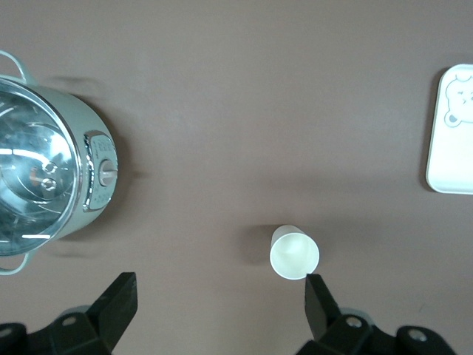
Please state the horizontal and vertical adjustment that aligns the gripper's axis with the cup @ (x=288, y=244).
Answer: Right: 4.0 in, down: 3.4 in
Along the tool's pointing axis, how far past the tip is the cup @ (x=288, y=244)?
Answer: ~14.0 in
